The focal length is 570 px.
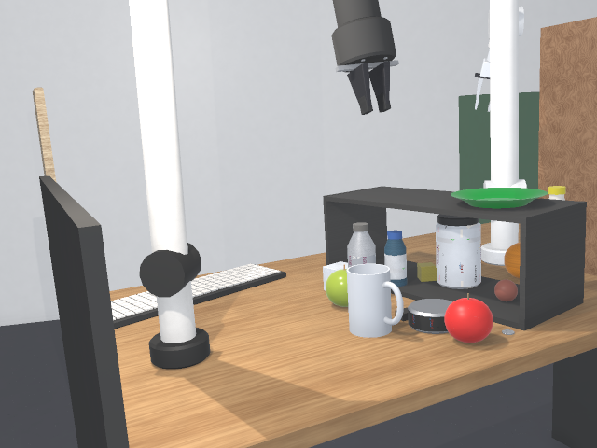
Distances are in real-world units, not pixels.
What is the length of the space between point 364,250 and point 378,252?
0.962 ft

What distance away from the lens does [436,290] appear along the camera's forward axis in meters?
1.110

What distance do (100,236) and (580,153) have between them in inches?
39.76

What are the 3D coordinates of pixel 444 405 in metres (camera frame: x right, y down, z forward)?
(0.610, 0.758, 2.364)

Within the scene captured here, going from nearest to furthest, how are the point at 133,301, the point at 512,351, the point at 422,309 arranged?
the point at 512,351 < the point at 422,309 < the point at 133,301

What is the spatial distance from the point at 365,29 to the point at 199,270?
17.09 inches

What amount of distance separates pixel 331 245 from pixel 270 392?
56.8 cm

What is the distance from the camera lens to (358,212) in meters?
1.325

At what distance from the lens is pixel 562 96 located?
3.880 feet

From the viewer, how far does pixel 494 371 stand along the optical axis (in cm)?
80.0

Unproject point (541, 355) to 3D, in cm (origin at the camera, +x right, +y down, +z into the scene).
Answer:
(36.1, 19.5, 84.1)

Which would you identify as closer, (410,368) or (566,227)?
(410,368)

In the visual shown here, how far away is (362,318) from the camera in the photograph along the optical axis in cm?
92.0

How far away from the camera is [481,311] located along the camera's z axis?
851 mm

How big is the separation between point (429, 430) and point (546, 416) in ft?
1.556

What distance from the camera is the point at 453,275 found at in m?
1.104

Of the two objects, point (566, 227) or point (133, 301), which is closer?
point (566, 227)

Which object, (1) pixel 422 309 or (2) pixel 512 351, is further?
(1) pixel 422 309

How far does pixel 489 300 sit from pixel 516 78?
1.707 ft

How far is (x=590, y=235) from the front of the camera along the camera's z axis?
3.842ft

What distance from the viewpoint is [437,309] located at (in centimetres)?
93.2

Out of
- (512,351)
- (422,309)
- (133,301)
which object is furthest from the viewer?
(133,301)

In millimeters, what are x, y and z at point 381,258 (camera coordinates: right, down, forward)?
(202, 83, 1386)
